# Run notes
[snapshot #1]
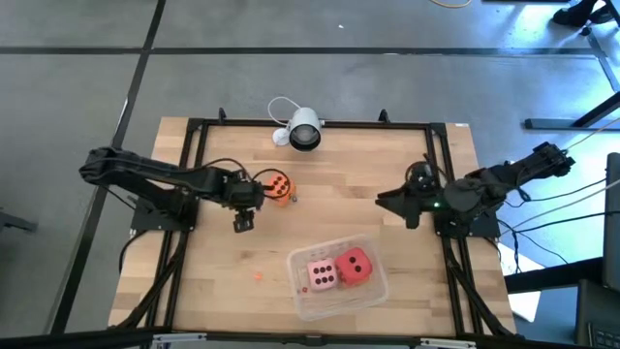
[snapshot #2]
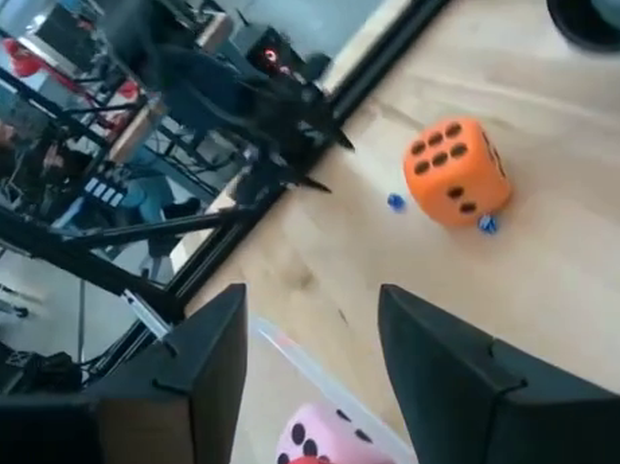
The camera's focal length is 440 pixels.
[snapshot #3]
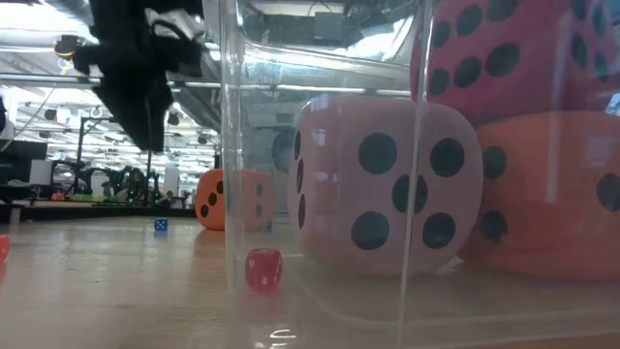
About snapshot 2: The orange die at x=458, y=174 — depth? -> 0.410 meters
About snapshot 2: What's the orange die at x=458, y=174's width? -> 0.091 meters
